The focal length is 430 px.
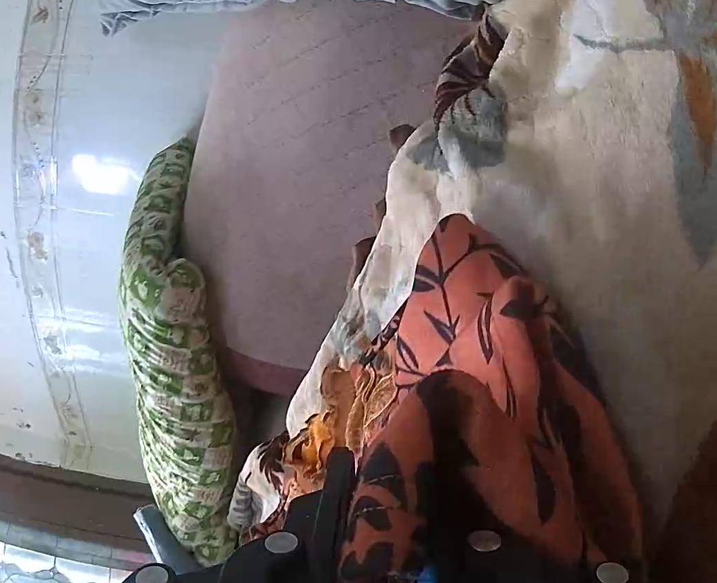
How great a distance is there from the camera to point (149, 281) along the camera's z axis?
0.411 metres

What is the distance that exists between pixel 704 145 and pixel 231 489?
0.668 meters

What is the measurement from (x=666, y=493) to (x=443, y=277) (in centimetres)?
12.1

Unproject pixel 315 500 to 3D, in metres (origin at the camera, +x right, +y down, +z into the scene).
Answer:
(-0.010, 0.048, 0.091)

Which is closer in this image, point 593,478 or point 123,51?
point 593,478

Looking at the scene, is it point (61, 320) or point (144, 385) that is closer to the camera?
point (144, 385)

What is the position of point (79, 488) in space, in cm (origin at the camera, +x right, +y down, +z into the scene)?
(-91.3, 59.7, 105.0)

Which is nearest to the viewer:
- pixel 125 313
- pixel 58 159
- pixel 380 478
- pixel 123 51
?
pixel 380 478

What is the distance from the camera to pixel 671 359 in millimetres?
108

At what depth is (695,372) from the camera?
0.099 meters

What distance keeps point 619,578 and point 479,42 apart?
10.94 inches

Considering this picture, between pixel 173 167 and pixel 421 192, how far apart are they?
44.8cm

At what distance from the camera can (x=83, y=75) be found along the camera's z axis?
1.733 feet

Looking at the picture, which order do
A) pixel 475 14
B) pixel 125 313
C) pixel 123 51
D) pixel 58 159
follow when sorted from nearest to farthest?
pixel 475 14
pixel 125 313
pixel 123 51
pixel 58 159

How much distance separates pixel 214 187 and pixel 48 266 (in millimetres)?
580

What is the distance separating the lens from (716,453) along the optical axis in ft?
0.276

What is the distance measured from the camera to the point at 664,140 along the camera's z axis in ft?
0.394

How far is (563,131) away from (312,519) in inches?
7.20

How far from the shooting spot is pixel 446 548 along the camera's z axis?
0.072 meters

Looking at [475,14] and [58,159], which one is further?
[58,159]

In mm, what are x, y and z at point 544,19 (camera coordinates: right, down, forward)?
(95, -148, 177)

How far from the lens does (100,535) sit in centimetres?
97.1

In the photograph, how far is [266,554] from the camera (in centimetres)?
6.8
